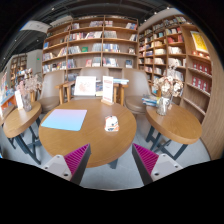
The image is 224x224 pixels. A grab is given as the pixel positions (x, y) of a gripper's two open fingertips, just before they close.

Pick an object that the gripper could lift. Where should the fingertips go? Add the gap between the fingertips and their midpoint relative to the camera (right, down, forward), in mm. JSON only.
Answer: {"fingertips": [[103, 123], [118, 124]], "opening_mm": 77, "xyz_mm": [-4, 63, 441]}

